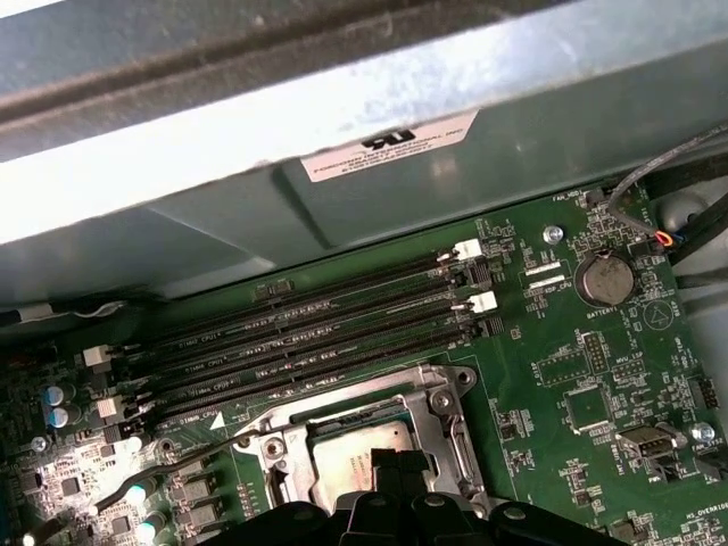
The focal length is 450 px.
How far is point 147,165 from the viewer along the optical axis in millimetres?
39

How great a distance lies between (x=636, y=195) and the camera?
0.615ft

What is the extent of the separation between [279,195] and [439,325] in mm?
113

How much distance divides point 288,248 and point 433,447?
9.7cm

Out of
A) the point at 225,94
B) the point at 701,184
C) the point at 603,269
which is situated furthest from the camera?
the point at 701,184

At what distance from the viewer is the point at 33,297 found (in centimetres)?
13.6

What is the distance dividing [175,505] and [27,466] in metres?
0.064

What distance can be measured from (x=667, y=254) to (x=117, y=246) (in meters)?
0.210

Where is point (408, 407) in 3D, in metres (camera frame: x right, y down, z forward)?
(0.018, 0.051, 0.177)

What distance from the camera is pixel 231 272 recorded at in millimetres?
184

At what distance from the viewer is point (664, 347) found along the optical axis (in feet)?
0.605

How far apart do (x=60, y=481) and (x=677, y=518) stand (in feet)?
0.832

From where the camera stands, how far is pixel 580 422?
0.601 feet

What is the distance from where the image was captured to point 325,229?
5.36 inches

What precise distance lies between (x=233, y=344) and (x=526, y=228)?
130 millimetres

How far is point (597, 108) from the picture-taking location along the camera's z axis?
3.74 inches

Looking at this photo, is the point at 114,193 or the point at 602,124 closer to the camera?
the point at 114,193

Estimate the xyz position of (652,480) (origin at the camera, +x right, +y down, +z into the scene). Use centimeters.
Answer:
(11.8, 8.2, 18.2)

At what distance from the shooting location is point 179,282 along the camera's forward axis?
179mm

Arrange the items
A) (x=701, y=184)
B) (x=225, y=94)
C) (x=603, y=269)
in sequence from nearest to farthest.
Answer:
(x=225, y=94) → (x=603, y=269) → (x=701, y=184)

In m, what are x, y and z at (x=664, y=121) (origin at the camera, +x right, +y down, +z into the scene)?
(0.083, -0.044, 0.123)

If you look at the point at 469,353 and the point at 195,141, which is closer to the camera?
the point at 195,141

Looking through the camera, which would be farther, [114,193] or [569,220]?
[569,220]
